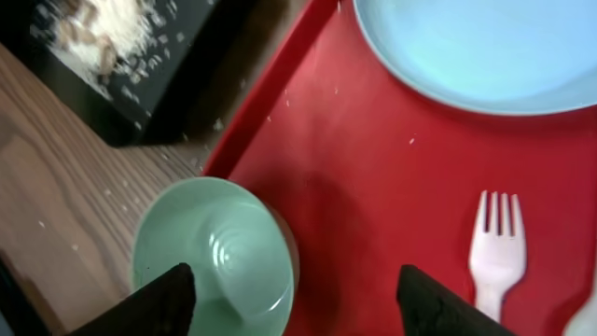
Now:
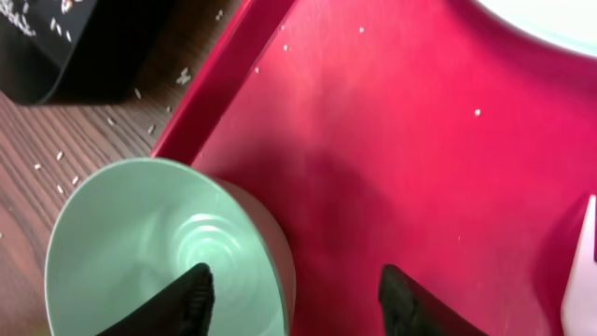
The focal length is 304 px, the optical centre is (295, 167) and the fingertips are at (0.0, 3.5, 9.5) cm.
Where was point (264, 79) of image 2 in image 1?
[274, 125]
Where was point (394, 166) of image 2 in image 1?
[362, 181]
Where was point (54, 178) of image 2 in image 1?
[120, 201]
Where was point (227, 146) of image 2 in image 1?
[249, 171]
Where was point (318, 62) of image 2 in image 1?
[309, 112]
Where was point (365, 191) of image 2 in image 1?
[344, 200]
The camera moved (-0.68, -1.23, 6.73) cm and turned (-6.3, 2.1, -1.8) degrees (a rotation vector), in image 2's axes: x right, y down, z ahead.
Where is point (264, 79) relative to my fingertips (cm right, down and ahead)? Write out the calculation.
In image 1: (274, 125)
Lens distortion: small
Corrected for the turn = (274, 125) rotated by (6.3, -2.1, 1.8) degrees = (264, 89)
Parallax in y = 89 − 79 = 10 px
Pixels from centre = 89 − 167 = -78 px
Depth = (focal length × move down − pixels from centre × move ahead) / parallax = (304 × (-1.23) − (-78) × 6.73) / 10 = (-373.92 − (-524.94)) / 10 = 151.02 / 10 = 15.1 cm
Right of the camera = (x − centre x) × depth / focal length = (264 − 295) × 15.1 / 304 = -1.5 cm
Down from the camera = (y − centre y) × depth / focal length = (79 − 167) × 15.1 / 304 = -4.4 cm
Offset = (right, down, depth) − fingertips = (-1.5, -4.4, 15.1) − (0.0, 3.5, 9.5) = (-1.5, -7.9, 5.6) cm
Is that point where the fingertips would close? no
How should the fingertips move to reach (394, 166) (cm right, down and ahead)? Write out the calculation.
In image 1: (362, 181)
Lens distortion: small
Corrected for the turn = (362, 181) rotated by (6.3, -2.1, 1.8) degrees = (350, 149)
Parallax in x = 350 − 394 = -44 px
Pixels from centre = 350 − 295 = 55 px
Depth = (focal length × move right − pixels from centre × move ahead) / parallax = (304 × (-0.68) − 55 × 6.73) / (-44) = (-206.72 − 370.15) / (-44) = -576.87 / (-44) = 13.1 cm
Right of the camera = (x − centre x) × depth / focal length = (394 − 295) × 13.1 / 304 = 4.3 cm
Down from the camera = (y − centre y) × depth / focal length = (166 − 167) × 13.1 / 304 = 0.0 cm
Offset = (right, down, depth) − fingertips = (4.3, 0.0, 13.1) − (0.0, 3.5, 9.5) = (4.3, -3.5, 3.6) cm
Is that point where the fingertips would close? no
